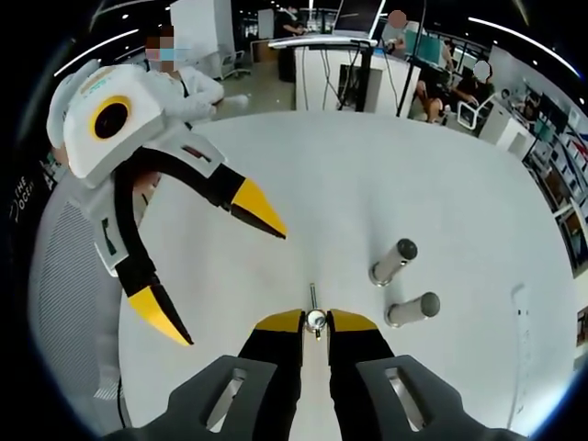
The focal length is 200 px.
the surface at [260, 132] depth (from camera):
33.2 cm.
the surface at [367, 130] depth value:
34.0 cm.
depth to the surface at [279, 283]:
18.6 cm.
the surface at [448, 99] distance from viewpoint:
125.4 cm.
